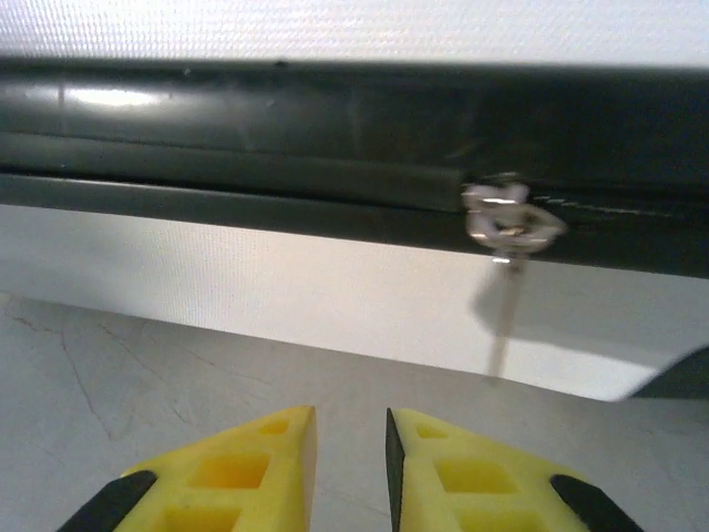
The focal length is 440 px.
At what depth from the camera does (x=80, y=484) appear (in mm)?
155

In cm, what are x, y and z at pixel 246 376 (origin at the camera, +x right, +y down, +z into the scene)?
(-4.1, 4.4, 17.5)

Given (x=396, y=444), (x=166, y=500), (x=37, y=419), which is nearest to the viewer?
(x=166, y=500)

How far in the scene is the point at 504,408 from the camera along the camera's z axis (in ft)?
0.53

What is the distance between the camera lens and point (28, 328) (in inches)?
7.71

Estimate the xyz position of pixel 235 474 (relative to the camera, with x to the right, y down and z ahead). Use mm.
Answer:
(-19, 34, 72)

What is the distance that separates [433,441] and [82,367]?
168 mm

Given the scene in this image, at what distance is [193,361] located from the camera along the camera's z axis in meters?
0.18

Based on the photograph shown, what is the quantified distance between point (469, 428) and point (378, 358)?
0.140 ft

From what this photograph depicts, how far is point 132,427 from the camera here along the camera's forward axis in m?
0.17

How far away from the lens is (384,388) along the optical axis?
0.552 feet

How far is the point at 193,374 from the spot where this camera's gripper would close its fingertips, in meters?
0.11

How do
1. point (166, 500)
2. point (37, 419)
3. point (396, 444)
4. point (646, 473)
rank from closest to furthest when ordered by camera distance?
point (166, 500), point (396, 444), point (646, 473), point (37, 419)

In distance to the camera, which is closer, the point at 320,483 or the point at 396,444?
the point at 396,444

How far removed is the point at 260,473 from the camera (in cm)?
7.0

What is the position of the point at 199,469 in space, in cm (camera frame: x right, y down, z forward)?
(-2.3, 3.1, 6.6)

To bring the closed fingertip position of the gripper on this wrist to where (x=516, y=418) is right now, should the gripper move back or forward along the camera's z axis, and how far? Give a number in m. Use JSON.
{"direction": "forward", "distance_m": 0.065}

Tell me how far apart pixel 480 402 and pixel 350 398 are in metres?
0.05

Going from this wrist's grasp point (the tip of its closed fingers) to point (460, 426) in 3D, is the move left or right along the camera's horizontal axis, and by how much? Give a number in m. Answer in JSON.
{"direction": "right", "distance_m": 0.039}

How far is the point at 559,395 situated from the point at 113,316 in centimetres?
19.1

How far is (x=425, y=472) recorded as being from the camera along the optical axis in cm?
6.4

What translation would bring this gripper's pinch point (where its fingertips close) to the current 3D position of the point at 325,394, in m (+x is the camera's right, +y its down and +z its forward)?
(-0.011, 0.014, 0.076)

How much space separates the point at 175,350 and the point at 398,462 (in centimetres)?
13.5

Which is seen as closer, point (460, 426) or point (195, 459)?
point (195, 459)

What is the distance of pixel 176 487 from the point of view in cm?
6.0

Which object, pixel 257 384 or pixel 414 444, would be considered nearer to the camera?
pixel 414 444

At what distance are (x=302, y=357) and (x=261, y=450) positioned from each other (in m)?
0.11
